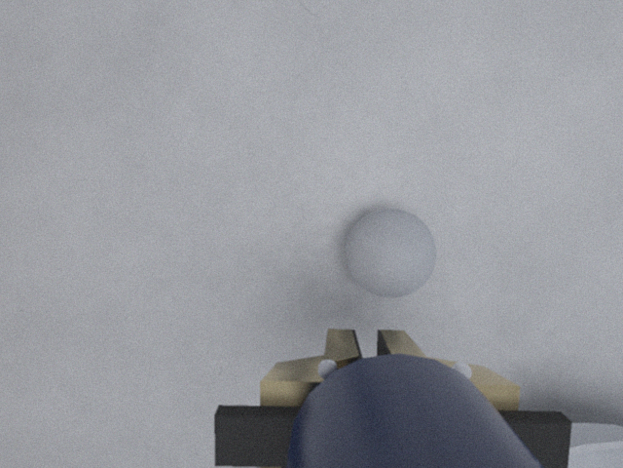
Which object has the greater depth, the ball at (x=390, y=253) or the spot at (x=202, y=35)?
the spot at (x=202, y=35)
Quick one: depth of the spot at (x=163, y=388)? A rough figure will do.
23 centimeters
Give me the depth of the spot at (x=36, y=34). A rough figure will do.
21 centimeters
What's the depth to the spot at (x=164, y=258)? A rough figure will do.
22 centimeters
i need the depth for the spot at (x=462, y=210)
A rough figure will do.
21 centimeters
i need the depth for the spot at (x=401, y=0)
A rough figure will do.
20 centimeters
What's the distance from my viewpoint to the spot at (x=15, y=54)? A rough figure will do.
21 centimeters
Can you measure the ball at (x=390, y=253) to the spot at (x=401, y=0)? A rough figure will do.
13 centimeters
